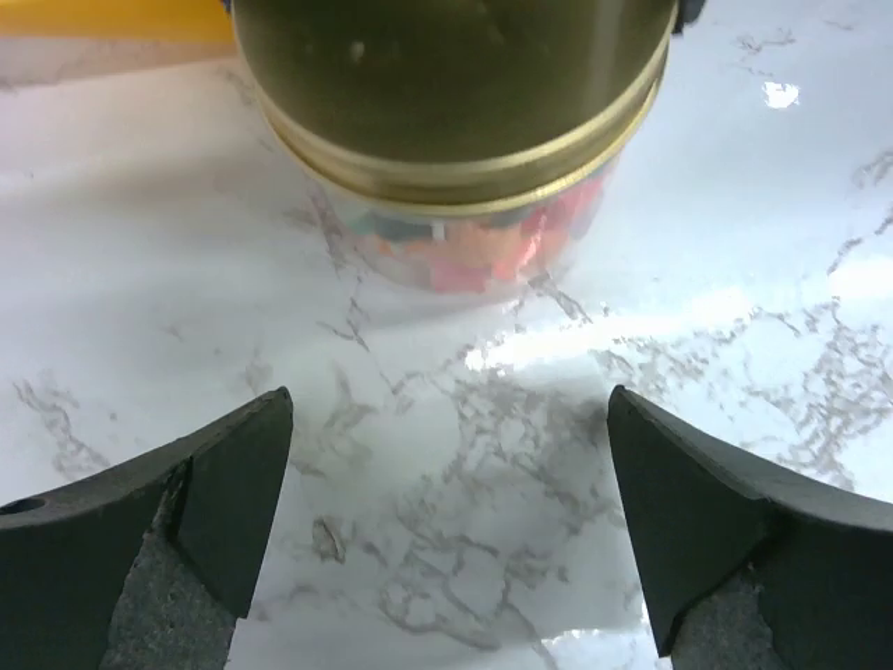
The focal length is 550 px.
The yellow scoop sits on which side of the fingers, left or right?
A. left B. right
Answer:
A
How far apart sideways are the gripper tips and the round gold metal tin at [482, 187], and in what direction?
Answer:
6 millimeters to the right
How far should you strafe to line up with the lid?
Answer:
2 millimeters to the left
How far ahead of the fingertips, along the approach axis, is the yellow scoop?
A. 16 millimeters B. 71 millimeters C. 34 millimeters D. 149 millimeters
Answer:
B
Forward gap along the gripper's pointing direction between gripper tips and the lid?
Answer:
8 millimeters
